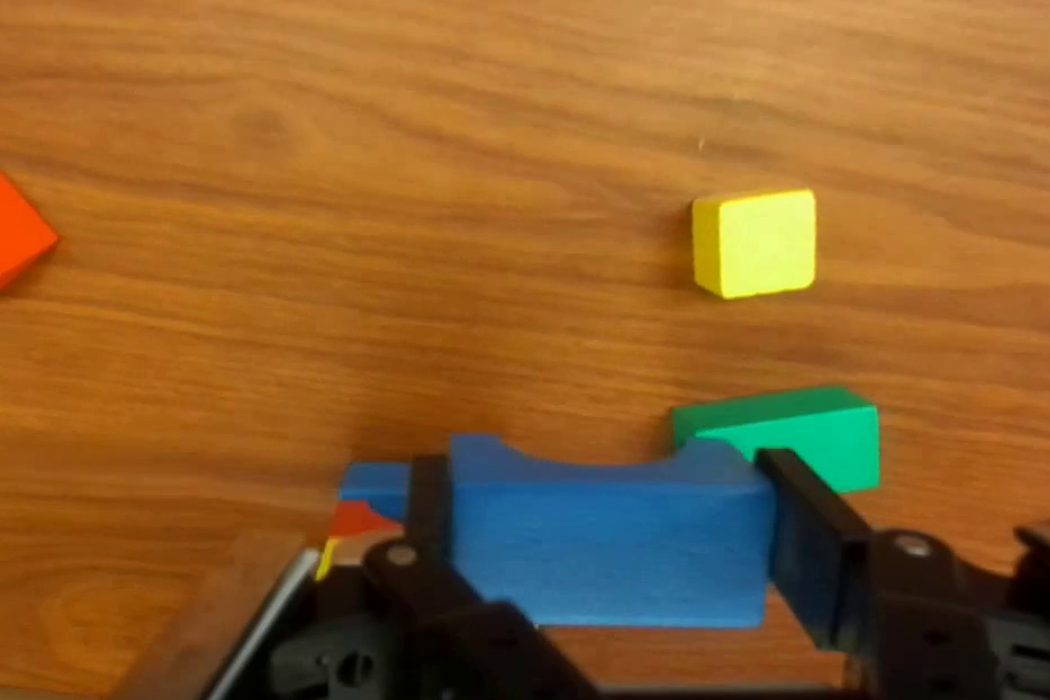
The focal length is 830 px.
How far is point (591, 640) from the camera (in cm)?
32.4
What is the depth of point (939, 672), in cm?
8.9
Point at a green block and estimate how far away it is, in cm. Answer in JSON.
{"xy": [818, 420], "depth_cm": 26.9}
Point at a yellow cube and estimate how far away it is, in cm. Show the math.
Position in the image: (754, 233)
Edges: (750, 196), (759, 294)
Size in pixels = sqrt((759 - 750)**2 + (294 - 196)**2) = 98 px
Physical size ~ 3.0 cm
Distance = focal length * physical size / size in pixels = 830 * 3.0 / 98 = 25.4 cm
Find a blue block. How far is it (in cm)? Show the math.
Position in the image: (602, 544)
Edges: (610, 624), (612, 466)
Size in pixels = sqrt((612 - 610)**2 + (624 - 466)**2) = 158 px
Physical size ~ 3.0 cm
Distance = focal length * physical size / size in pixels = 830 * 3.0 / 158 = 15.8 cm
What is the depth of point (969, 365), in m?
0.29
